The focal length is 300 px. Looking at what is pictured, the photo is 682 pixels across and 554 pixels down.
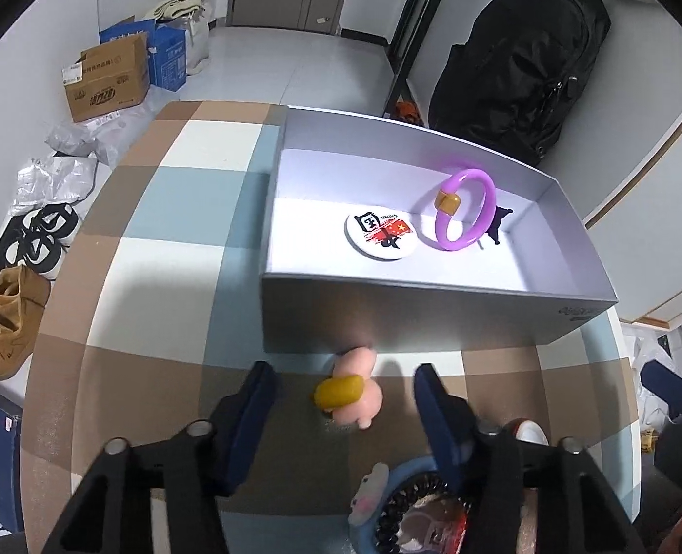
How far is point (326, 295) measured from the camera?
84mm

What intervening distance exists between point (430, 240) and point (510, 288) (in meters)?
0.07

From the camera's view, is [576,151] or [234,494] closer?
[234,494]

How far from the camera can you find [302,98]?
1047mm

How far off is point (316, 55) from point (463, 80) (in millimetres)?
1378

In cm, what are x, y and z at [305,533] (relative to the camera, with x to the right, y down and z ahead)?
(-1.5, 10.2, 8.7)

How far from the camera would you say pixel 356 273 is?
0.16 m

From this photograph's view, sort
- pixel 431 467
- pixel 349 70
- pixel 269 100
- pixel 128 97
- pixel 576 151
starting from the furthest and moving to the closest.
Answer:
pixel 349 70 → pixel 269 100 → pixel 128 97 → pixel 576 151 → pixel 431 467

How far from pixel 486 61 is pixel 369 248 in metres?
0.43

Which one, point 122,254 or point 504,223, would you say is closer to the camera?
point 122,254

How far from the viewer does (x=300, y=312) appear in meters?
0.09

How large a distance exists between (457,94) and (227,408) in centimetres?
56.2

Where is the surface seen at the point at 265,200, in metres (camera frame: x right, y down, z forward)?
(-0.045, -0.046, 0.171)

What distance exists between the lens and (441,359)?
142mm

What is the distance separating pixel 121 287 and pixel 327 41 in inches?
86.18

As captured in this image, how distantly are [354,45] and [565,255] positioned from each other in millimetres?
2221

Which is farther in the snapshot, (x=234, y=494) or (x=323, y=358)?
(x=323, y=358)

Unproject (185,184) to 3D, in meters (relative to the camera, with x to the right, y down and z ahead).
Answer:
(-0.096, -0.059, 0.164)

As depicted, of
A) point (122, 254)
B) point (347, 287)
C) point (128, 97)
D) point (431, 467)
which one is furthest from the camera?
point (128, 97)

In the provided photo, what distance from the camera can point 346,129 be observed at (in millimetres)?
137

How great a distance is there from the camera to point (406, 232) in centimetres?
17.2

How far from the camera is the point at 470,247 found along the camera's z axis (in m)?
0.19

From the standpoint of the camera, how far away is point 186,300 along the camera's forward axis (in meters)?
0.13
